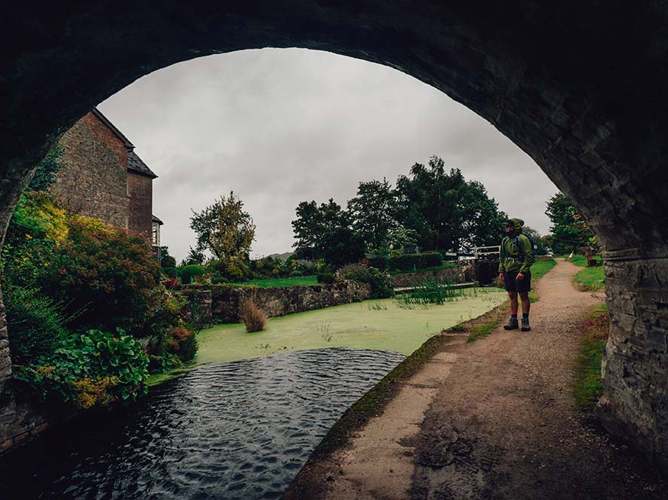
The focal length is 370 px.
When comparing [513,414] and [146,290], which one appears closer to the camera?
[513,414]

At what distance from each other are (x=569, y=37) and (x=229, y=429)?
4528mm

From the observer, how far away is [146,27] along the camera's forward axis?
2.85m

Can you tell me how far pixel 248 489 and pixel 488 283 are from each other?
23.7 m

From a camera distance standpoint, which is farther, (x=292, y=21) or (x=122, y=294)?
(x=122, y=294)

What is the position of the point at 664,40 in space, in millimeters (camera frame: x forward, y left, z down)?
(1601, -1451, -922)

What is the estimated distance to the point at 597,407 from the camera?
330cm

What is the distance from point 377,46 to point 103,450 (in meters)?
4.78

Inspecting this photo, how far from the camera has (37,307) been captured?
4951mm

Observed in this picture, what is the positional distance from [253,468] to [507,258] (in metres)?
5.96

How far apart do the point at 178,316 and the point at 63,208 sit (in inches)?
316

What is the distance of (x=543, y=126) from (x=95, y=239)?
25.4 ft

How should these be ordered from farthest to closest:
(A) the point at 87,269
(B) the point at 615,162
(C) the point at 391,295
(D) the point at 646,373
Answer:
(C) the point at 391,295, (A) the point at 87,269, (D) the point at 646,373, (B) the point at 615,162

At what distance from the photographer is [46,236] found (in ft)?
24.6

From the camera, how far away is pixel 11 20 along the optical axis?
2.57 metres

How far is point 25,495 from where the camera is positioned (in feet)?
10.3

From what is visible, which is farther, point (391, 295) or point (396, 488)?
point (391, 295)

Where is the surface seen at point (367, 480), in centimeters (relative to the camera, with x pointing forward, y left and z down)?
(263, -24, 167)

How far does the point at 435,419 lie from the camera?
3.56m

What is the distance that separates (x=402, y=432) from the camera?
10.9ft

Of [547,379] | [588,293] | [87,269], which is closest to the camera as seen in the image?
[547,379]

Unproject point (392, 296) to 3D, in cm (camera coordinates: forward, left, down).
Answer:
(1920, -308, 243)

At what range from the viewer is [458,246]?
4644 centimetres
